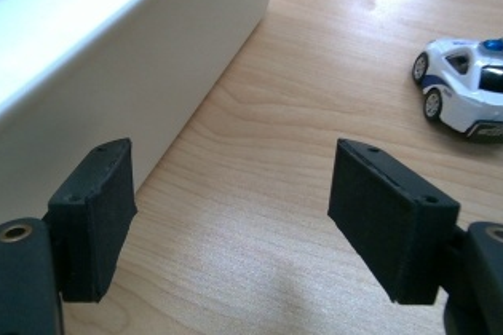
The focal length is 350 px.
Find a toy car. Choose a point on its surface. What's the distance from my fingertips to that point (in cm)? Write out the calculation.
Where the fingertips would meet: at (229, 163), depth ≈ 11.2 cm
Toy car: at (479, 90), depth ≈ 15.0 cm
Forward = object depth - fingertip depth = 15.0 - 11.2 = 3.8 cm
Right of the fingertips ≈ 11.2 cm
Down from the fingertips ≈ -3.0 cm
Straight-line distance = √(forward² + right² + down²) = √(3.8² + 11.2² + (-3.0)²) = 12.2 cm
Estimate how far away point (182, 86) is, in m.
0.16
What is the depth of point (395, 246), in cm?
7.1
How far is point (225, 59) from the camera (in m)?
0.20
